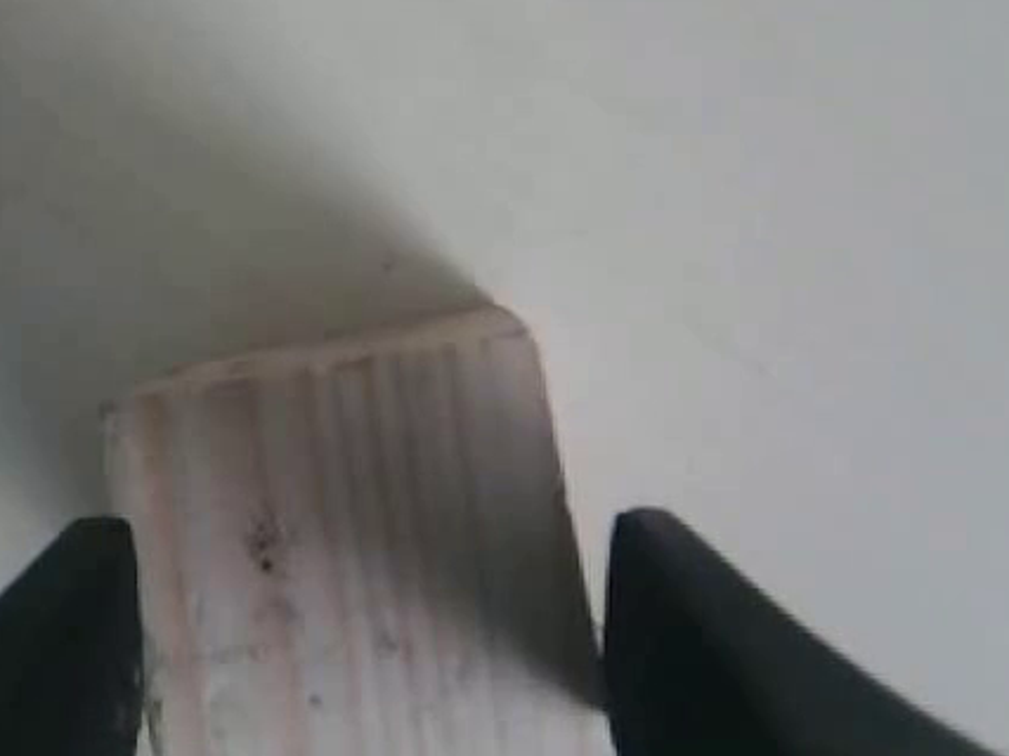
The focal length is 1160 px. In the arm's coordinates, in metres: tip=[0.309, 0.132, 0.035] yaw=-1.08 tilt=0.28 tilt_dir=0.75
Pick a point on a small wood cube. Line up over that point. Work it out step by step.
Small wood cube: at (348, 587)
Where the gripper would land: (376, 582)
Offset right in the picture ≈ -0.003 m
Offset up in the picture ≈ -0.001 m
Picture right, in the arm's axes = (cos(yaw), sin(yaw)) = (cos(-1.08), sin(-1.08)) = (0.471, -0.882)
Picture up, in the arm's axes = (-sin(yaw), cos(yaw)) = (0.882, 0.471)
Move = offset right × picture right + offset up × picture up = -0.003 × (0.471, -0.882) + (-0.001) × (0.882, 0.471) = (-0.002, 0.002) m
Goal = tip + move = (0.309, 0.132) + (-0.002, 0.002) = (0.307, 0.134) m
Distance to move = √((-0.002)² + 0.002²) = 0.003 m
Already lined up (within 0.02 m)? 0.003 < 0.02, so yes
